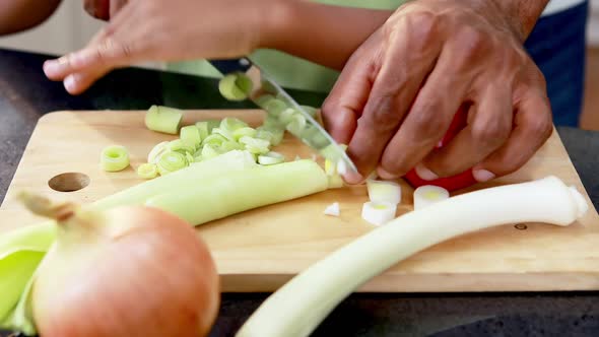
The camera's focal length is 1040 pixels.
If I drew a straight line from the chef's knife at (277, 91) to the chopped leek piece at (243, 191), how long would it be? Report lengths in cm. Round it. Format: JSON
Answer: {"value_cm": 7}
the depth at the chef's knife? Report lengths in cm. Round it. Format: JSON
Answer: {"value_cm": 65}
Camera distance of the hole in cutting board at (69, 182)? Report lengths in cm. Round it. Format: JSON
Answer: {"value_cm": 66}
